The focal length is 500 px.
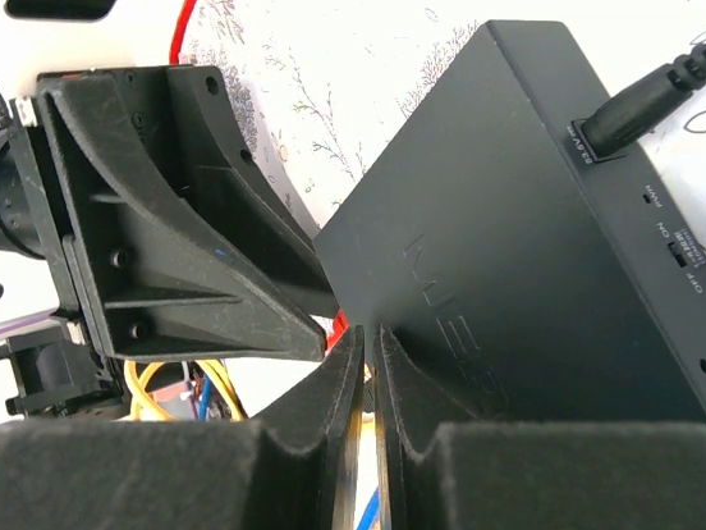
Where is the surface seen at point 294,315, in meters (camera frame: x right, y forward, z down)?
(-0.020, 0.176, 0.018)

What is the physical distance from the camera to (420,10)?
0.14 m

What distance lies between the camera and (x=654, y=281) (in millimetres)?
83

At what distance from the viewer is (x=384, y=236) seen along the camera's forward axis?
0.457 feet

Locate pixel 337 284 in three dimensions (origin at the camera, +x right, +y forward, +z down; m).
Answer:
(-0.005, 0.166, 0.007)

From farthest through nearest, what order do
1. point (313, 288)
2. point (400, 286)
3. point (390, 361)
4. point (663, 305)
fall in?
point (313, 288) > point (400, 286) > point (390, 361) > point (663, 305)

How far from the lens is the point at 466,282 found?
4.56 inches

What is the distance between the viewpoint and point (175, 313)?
19.3 centimetres

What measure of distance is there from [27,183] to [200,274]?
0.220ft

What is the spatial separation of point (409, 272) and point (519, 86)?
5.6 cm

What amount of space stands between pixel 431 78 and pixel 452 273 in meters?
0.06

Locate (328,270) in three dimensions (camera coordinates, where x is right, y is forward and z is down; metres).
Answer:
(-0.008, 0.168, 0.002)

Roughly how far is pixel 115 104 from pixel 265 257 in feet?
0.26

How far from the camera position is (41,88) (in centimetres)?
16.0

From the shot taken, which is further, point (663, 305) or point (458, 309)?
point (458, 309)

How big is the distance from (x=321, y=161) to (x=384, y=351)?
10.8 centimetres

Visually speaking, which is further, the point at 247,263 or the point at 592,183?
the point at 247,263

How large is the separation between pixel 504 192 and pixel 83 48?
0.17m

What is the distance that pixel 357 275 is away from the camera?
0.510 feet

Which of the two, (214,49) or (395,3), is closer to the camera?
(395,3)

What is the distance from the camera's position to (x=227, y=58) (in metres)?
0.26

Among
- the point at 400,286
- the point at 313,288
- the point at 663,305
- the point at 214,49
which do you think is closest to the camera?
the point at 663,305

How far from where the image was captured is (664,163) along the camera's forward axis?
3.79 inches
